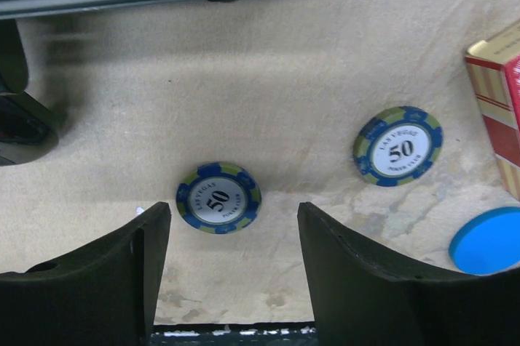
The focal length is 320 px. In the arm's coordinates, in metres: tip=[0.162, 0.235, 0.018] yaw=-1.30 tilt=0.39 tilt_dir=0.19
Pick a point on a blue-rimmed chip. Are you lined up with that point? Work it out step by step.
Blue-rimmed chip: pixel (217, 195)
Spot straight below the gripper: (233, 202)
Gap right in the picture ~ -0.008 m
Gap up in the picture ~ 0.004 m
Picture right, in the arm's axes = (cos(yaw), sin(yaw)) = (cos(-1.30), sin(-1.30)) = (0.267, -0.964)
Picture up, in the arm's axes = (-sin(yaw), cos(yaw)) = (0.964, 0.267)
Move = gap right * picture right + gap up * picture up = -0.008 * (0.267, -0.964) + 0.004 * (0.964, 0.267) = (0.002, 0.009) m
Target = tip + move = (0.162, 0.235) + (0.002, 0.009) = (0.164, 0.244) m
Distance to move = sqrt(0.002**2 + 0.009**2) = 0.009 m
Lined up (within 0.02 m)? 0.009 < 0.02, so yes
